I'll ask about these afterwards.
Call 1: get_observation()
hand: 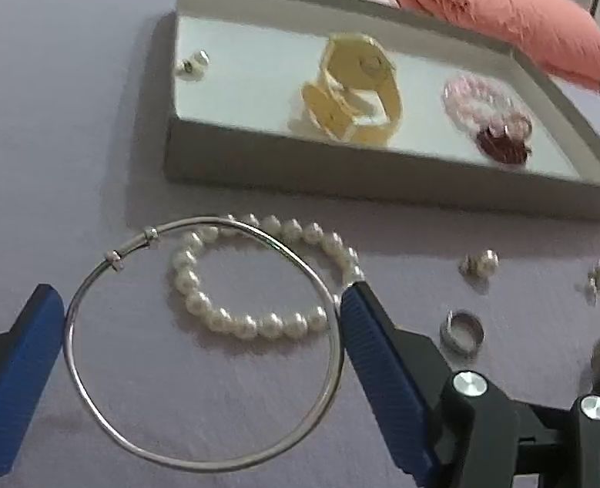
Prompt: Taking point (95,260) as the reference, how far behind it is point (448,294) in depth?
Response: 0.045 metres.

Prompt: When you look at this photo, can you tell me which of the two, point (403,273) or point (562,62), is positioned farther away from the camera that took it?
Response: Point (562,62).

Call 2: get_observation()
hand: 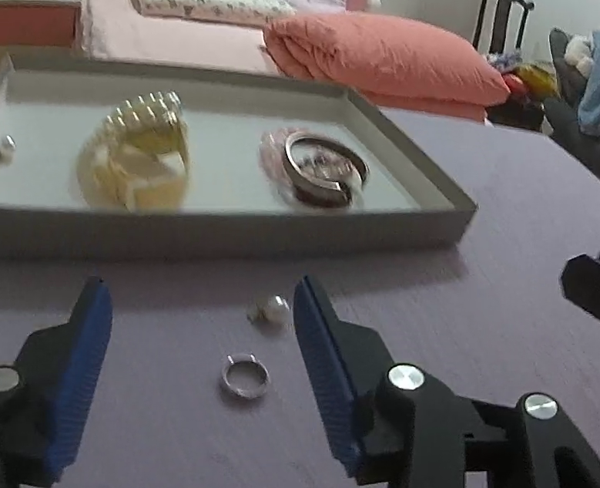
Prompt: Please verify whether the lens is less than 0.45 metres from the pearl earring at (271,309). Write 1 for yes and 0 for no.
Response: 1

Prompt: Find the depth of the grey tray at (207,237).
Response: Roughly 0.238 metres.

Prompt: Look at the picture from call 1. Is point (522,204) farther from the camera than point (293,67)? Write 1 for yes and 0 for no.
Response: 0

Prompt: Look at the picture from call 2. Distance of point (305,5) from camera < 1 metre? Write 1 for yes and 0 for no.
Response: 0

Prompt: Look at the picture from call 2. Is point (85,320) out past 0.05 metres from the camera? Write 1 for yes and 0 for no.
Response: 1

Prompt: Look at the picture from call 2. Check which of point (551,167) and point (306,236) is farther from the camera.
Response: point (551,167)

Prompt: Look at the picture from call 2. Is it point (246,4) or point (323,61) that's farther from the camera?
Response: It's point (246,4).

